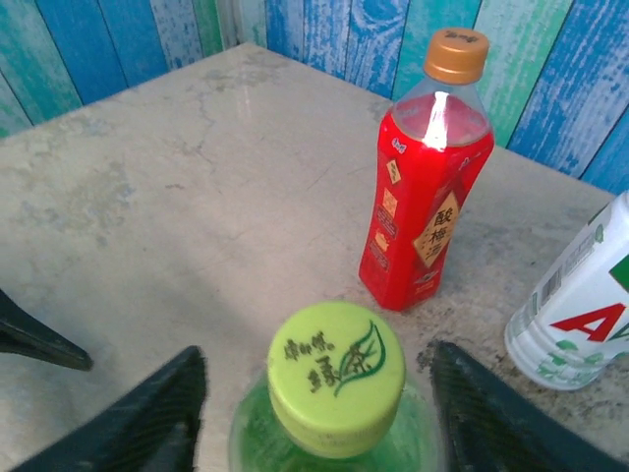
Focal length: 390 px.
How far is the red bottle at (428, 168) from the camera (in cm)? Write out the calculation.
Physical size: about 6.6 cm
Edge pixels: (378, 149), (472, 186)
Size in the image = sqrt((472 - 378)^2 + (186 - 149)^2) = 101 px
Depth = focal length * physical size / size in the image = 390 * 6.6 / 101 = 25.5 cm
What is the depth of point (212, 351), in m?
0.31
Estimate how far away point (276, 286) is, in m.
0.36
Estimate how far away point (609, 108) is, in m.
0.42
